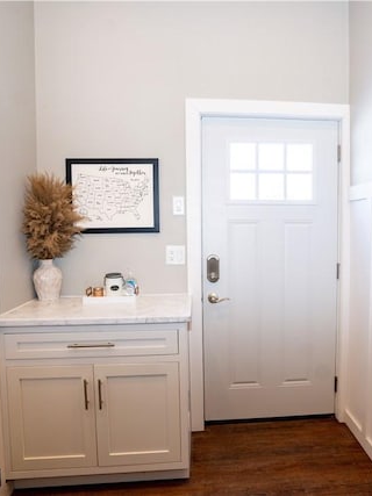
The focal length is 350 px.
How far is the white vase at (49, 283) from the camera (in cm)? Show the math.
Edges: (47, 259), (47, 301)
Physical span ≈ 23.5 cm
Apparent span = 301 - 259 = 42 px
Depth = focal length · physical span / apparent span = 350 · 23.5 / 42 = 195.8 cm
